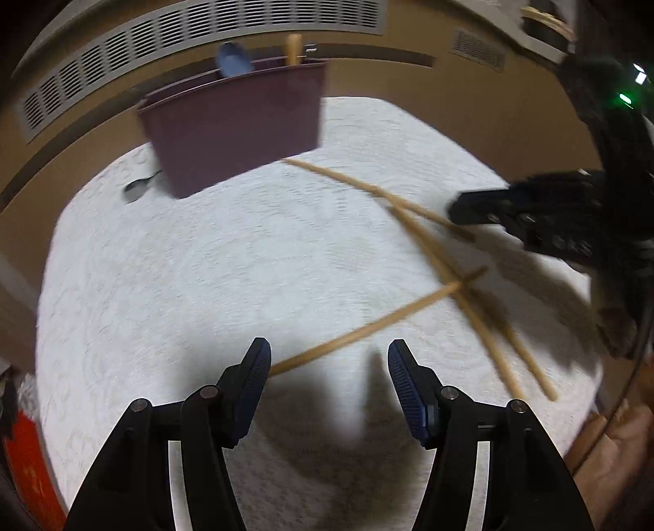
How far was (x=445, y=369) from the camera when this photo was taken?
0.455 ft

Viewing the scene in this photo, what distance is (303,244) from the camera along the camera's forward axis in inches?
7.38

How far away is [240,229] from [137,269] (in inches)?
3.90

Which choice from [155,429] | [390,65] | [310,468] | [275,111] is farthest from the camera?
[390,65]

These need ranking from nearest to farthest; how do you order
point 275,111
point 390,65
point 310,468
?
1. point 310,468
2. point 275,111
3. point 390,65

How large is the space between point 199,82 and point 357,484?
0.361 metres

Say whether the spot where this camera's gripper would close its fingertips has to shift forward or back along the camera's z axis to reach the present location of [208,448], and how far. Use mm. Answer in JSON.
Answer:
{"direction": "back", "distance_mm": 81}

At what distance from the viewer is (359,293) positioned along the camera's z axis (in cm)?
16.7

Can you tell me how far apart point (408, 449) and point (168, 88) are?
0.363 meters

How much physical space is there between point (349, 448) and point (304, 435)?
0.025 meters

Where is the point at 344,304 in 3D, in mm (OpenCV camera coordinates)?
(11, 19, 162)

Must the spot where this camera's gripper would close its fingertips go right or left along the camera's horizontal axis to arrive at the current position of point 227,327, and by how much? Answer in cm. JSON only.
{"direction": "left", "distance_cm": 6.4}

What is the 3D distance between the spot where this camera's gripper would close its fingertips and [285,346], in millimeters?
30

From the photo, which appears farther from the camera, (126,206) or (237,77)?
(126,206)

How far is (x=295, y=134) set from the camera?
0.764ft

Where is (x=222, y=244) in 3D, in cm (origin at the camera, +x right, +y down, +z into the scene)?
(-8.3, -2.5, 18.5)

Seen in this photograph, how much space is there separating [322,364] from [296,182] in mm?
169

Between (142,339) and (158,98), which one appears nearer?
(142,339)

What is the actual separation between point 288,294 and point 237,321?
0.125 ft

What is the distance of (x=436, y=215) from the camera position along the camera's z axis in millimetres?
214

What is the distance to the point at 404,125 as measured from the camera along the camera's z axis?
0.326 m

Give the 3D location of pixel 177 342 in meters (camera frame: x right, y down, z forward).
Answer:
(-0.099, 0.044, 0.140)

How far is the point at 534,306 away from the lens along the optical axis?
16.4 cm

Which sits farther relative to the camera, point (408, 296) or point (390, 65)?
point (390, 65)

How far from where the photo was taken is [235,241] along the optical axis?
0.187 meters

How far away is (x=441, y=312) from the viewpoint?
16.0 cm

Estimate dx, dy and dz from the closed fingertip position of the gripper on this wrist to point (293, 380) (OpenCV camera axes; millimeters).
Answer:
(-19, 25, 3)
